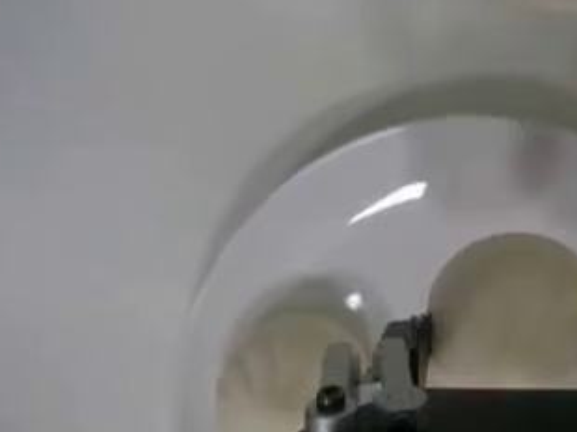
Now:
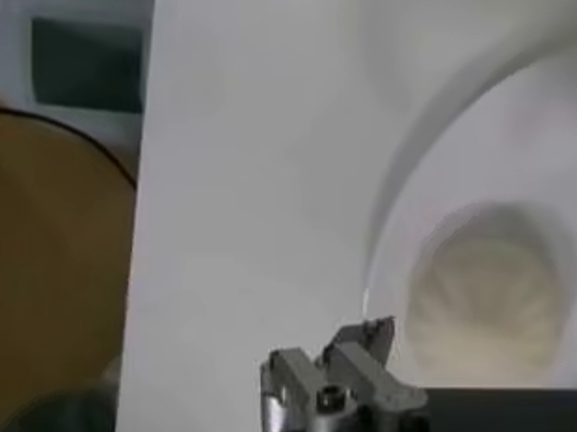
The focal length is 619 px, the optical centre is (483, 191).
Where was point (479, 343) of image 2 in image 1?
[278, 423]
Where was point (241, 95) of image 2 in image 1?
[51, 163]
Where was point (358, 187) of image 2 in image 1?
[176, 256]
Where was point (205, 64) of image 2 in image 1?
[12, 129]
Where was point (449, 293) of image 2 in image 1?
[251, 373]
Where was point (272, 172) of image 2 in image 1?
[86, 241]
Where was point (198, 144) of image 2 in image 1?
[5, 212]
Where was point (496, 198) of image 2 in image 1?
[311, 271]
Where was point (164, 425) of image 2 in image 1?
out of view
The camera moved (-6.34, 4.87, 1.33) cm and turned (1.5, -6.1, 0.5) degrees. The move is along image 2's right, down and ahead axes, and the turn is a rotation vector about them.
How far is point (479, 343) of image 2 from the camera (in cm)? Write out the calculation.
Match in image 1: (278, 423)
Lens distortion: small
Corrected for the turn = (278, 423) rotated by (-1.5, 6.1, -0.5) degrees = (349, 436)
Shift in x = 349 - 479 = -130 px
Pixels from centre = 349 - 483 = -134 px
Depth = (focal length * move right - pixels from centre * move ahead) / shift = (619 * (-6.34) - (-134) * 1.33) / (-130) = (-3924.46 - (-178.22)) / (-130) = -3746.24 / (-130) = 28.8 cm
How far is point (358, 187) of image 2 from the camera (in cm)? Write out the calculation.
Match in image 1: (176, 256)
Lens distortion: small
Corrected for the turn = (176, 256) rotated by (-1.5, 6.1, -0.5) degrees = (254, 271)
Shift in x = 254 - 358 = -104 px
Pixels from centre = 254 - 483 = -229 px
Depth = (focal length * move right - pixels from centre * move ahead) / shift = (619 * (-6.34) - (-229) * 1.33) / (-104) = (-3924.46 - (-304.57)) / (-104) = -3619.89 / (-104) = 34.8 cm
